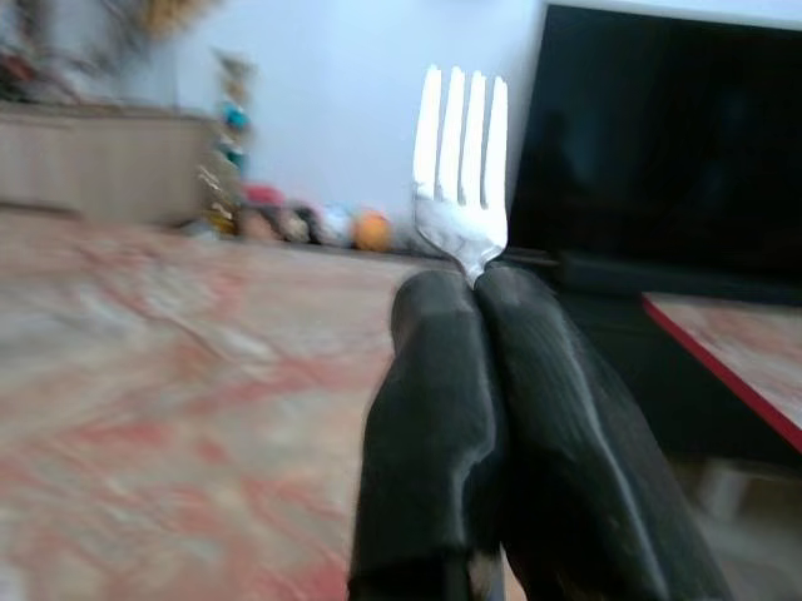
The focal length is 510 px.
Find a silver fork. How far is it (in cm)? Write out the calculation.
Position in the image: (460, 219)
Opposite edges: (414, 176), (504, 176)
Apparent size = 504 - 414 = 90 px
Actual size ~ 2.2 cm
Distance = focal length * actual size / apparent size = 510 * 2.2 / 90 = 12.5 cm
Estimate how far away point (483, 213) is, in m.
0.12
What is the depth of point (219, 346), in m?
0.48
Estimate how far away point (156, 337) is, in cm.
48.8
